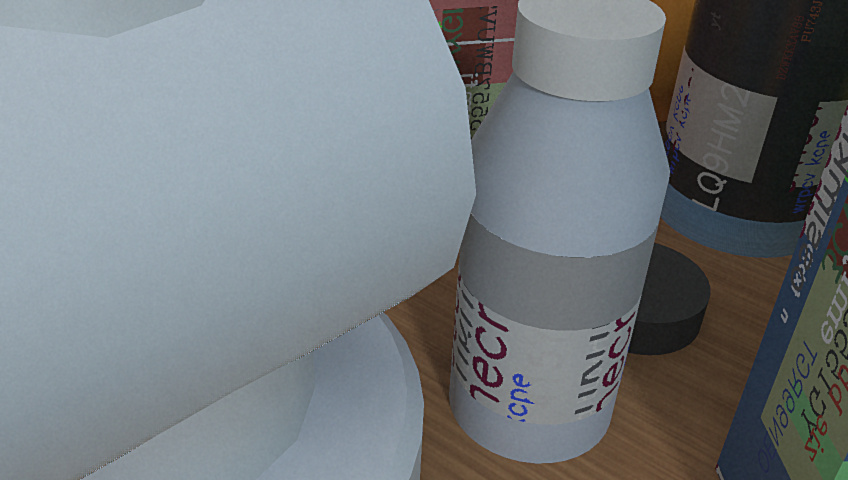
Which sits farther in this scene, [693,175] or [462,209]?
[693,175]

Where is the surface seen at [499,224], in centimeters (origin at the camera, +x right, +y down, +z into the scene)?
(1.6, -0.3, 18.9)

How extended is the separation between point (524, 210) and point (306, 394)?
6.2 centimetres

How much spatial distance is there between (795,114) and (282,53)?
0.635 feet

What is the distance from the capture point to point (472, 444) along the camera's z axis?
0.230 m

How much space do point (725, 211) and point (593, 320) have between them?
121mm

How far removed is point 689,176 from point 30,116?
23.6cm

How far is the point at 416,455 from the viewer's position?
0.187 metres

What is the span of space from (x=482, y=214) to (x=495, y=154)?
0.048ft

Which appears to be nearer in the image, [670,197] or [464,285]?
[464,285]

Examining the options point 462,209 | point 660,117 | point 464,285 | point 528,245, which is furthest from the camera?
point 660,117

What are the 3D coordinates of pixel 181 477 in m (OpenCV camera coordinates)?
(-0.045, 0.045, 0.162)

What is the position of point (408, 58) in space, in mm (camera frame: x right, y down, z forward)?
(-3, -31, 147)

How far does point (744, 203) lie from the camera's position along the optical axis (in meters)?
0.291

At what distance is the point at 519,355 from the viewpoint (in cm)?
20.5

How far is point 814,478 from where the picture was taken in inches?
6.92

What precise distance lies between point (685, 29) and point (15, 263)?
28.2 cm

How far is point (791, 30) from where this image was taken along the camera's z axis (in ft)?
0.839

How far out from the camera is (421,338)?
10.34 inches

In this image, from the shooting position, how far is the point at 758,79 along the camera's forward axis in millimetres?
268

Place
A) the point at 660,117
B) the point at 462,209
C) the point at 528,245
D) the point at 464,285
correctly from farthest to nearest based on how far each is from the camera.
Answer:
the point at 660,117 > the point at 464,285 > the point at 528,245 > the point at 462,209

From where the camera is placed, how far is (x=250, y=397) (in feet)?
0.534
